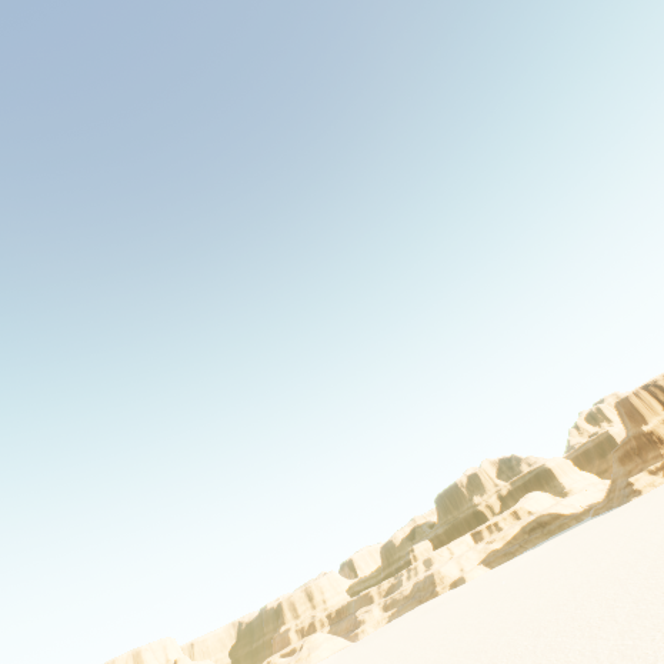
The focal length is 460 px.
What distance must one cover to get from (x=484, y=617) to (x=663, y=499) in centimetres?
3183

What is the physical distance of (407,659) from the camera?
33.7 meters

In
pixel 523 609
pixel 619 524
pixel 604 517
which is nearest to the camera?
pixel 523 609

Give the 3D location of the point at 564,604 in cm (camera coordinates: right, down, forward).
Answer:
(1300, 1534, 2379)

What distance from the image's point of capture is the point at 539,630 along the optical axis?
21.1 metres

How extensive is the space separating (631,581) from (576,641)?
701 cm

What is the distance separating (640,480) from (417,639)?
49.7m

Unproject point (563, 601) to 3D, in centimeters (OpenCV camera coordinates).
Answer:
(1340, 1575, 2470)

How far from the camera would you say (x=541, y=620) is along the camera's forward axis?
903 inches

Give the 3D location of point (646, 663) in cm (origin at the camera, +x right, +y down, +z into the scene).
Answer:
(868, 920, 1158)

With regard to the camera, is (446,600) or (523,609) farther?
(446,600)

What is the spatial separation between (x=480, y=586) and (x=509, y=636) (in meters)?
48.2

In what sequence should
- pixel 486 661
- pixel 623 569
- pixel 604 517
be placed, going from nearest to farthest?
pixel 486 661 → pixel 623 569 → pixel 604 517

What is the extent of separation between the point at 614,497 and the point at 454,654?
63669mm

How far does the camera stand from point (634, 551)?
2836 cm

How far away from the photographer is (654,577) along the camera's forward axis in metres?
19.7

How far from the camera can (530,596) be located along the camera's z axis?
3265cm

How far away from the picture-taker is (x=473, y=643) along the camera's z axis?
26.4 meters

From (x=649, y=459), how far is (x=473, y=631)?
59321 millimetres

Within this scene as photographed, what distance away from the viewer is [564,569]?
122 feet

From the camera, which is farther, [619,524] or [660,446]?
[660,446]

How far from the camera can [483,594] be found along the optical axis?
169ft

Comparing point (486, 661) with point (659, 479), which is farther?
point (659, 479)
